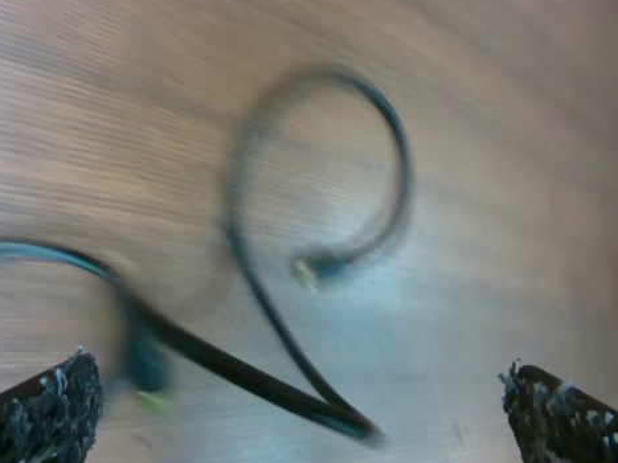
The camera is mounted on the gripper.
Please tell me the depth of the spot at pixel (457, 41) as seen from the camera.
The camera depth at the spot at pixel (457, 41) is 27.8 cm.
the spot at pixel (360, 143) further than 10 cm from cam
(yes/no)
yes
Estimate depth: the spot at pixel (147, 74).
The distance between the camera and the spot at pixel (147, 74) comes out to 18.3 cm.
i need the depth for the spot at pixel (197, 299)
Looking through the camera, the spot at pixel (197, 299) is about 20.7 cm away.
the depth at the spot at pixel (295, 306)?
The camera depth at the spot at pixel (295, 306) is 23.7 cm.
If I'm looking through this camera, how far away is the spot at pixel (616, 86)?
The spot at pixel (616, 86) appears at a camera distance of 39.5 cm.
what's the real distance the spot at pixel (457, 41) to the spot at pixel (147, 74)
The distance from the spot at pixel (457, 41) to the spot at pixel (147, 74) is 20.0 cm.
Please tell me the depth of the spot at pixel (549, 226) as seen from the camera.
The distance from the camera to the spot at pixel (549, 226) is 36.4 cm.
